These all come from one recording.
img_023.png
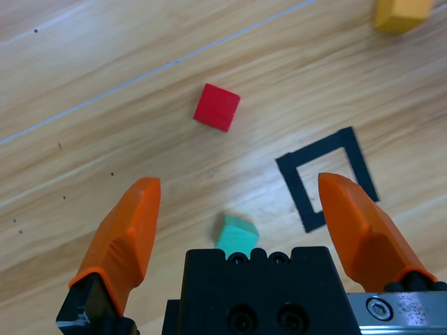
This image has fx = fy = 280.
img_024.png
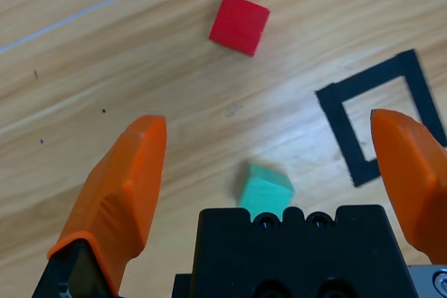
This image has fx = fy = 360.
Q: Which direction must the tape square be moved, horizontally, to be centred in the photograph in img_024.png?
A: Left
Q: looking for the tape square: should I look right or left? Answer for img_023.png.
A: Right
